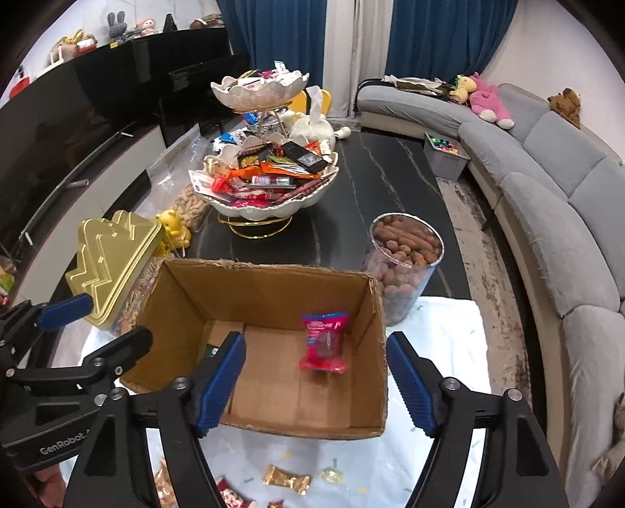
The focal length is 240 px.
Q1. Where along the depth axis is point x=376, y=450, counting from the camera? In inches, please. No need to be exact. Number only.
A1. 10

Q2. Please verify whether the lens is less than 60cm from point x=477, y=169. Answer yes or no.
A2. no

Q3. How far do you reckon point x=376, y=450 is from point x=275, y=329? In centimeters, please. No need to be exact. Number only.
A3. 22

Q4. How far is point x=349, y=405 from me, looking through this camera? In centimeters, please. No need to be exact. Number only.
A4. 28

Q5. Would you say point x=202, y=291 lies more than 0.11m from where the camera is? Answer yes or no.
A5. yes

